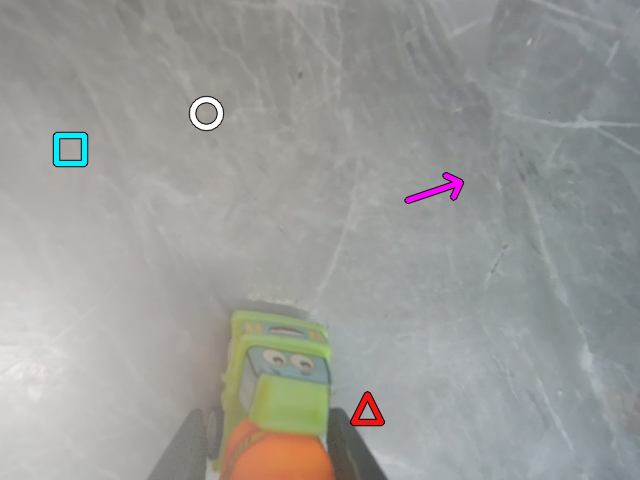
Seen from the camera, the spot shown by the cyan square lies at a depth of 7.1 centimeters.
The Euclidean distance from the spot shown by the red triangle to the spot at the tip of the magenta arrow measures 8.4 centimeters.
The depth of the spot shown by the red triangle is 12.5 centimeters.
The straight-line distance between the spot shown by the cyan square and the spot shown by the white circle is 3.5 centimeters.
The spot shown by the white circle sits 8.5 centimeters from the camera.
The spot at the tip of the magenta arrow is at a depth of 13.0 centimeters.
